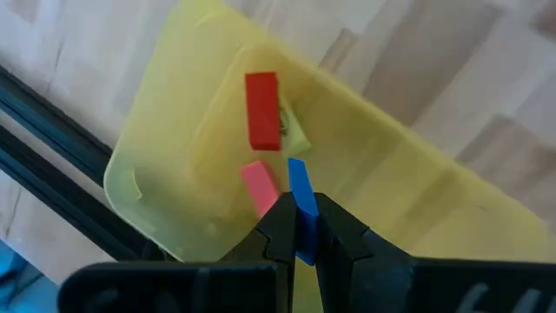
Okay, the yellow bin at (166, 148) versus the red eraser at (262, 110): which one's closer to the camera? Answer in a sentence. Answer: Of the red eraser at (262, 110) and the yellow bin at (166, 148), the one nearer the lens is the red eraser.
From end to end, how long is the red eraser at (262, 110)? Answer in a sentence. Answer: The longest visible dimension of the red eraser at (262, 110) is 5.0 cm.
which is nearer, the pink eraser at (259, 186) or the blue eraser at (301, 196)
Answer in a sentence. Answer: When the pink eraser at (259, 186) and the blue eraser at (301, 196) are compared by distance to the camera, the closer is the blue eraser.
